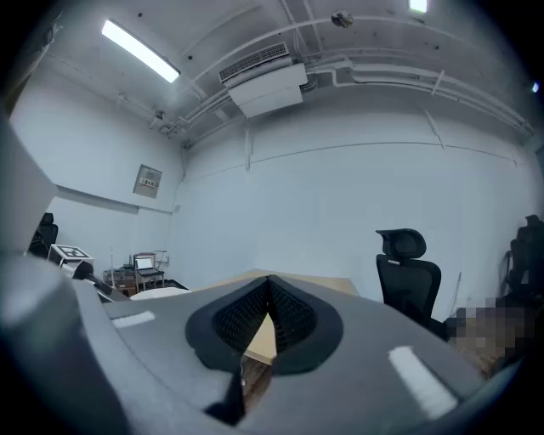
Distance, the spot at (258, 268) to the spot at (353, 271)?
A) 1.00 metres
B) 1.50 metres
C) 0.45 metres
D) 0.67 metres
A

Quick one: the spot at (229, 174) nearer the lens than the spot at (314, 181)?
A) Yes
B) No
B

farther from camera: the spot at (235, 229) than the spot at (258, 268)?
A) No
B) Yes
B

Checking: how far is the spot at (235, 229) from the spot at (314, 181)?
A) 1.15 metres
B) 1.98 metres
A

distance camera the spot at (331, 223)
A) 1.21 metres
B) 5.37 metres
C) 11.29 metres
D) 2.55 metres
A

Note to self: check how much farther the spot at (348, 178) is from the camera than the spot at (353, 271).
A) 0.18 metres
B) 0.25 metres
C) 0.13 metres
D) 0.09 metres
A

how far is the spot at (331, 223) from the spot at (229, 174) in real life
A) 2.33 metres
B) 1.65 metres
B

